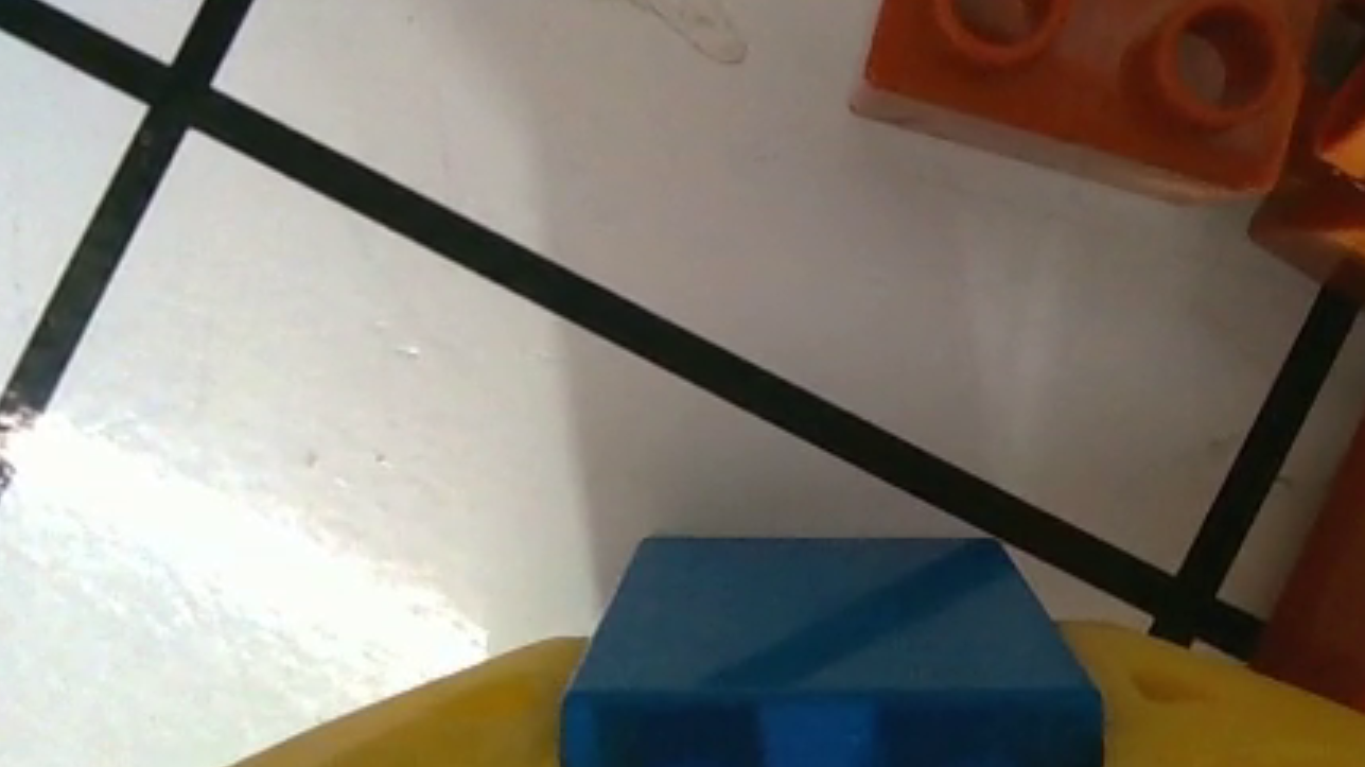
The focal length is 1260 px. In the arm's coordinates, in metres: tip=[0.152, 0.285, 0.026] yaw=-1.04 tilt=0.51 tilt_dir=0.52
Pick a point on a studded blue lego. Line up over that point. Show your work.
Studded blue lego: at (835, 743)
Spot straight below the gripper: (822, 709)
Gap right in the picture: about 0.001 m
Gap up in the picture: about 0.005 m, ignoring height (the point only appears below the landing spot because of the viewpoint)
Picture right, in the arm's axes = (cos(yaw), sin(yaw)) = (cos(-1.04), sin(-1.04)) = (0.506, -0.862)
Picture up, in the arm's axes = (-sin(yaw), cos(yaw)) = (0.862, 0.506)
Move = gap right * picture right + gap up * picture up = 0.001 * (0.506, -0.862) + 0.005 * (0.862, 0.506) = (0.005, 0.002) m
Goal = tip + move = (0.152, 0.285) + (0.005, 0.002) = (0.157, 0.287) m
Length of the move = sqrt(0.005^2 + 0.002^2) = 0.005 m
Lined up before the move (within 0.02 m)? 0.005 < 0.02, so yes
